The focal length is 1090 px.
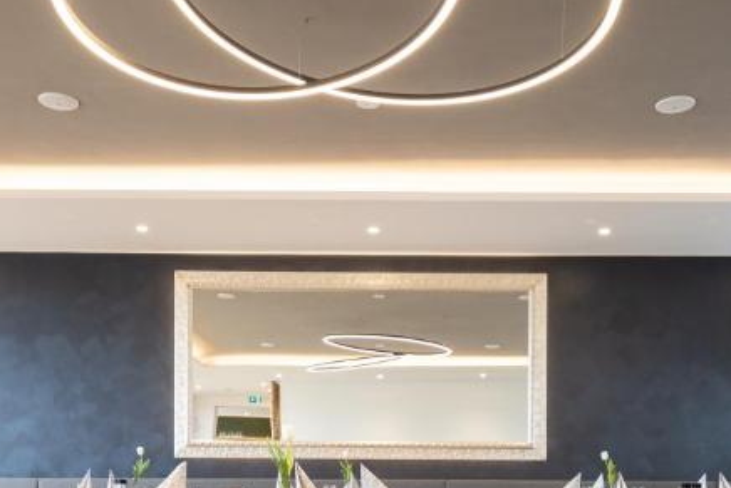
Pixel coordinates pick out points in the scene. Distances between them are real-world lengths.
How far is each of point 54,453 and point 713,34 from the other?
6.27m

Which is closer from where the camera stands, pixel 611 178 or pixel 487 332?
pixel 611 178

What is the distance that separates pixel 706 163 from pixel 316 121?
2634 millimetres

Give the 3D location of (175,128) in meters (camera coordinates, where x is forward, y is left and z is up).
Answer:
(6.46, 1.12, 0.68)

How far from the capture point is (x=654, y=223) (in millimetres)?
7813

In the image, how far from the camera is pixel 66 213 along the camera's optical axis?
304 inches

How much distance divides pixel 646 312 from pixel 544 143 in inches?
110

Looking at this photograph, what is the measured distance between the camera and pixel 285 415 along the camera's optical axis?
9000 millimetres

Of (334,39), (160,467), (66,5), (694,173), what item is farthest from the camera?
(160,467)

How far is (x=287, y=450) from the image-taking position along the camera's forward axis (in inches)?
173

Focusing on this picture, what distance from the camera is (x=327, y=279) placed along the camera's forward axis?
9.05 metres

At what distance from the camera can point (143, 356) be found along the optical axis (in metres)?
8.98

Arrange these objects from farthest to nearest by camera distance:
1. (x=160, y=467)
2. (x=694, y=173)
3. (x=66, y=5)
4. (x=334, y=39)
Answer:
(x=160, y=467) → (x=694, y=173) → (x=334, y=39) → (x=66, y=5)

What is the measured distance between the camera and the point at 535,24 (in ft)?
16.1

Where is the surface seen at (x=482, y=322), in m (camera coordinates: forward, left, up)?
(9.04, -0.97, -0.65)

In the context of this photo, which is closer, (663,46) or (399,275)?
(663,46)

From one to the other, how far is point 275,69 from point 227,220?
4027 mm

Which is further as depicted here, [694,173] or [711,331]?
[711,331]

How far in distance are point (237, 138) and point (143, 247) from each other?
2.60m

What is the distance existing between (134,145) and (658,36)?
11.0ft

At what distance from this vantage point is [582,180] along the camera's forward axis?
749 centimetres

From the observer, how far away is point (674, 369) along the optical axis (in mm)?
8890

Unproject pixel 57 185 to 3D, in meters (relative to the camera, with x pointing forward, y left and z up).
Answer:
(7.54, 2.11, 0.40)
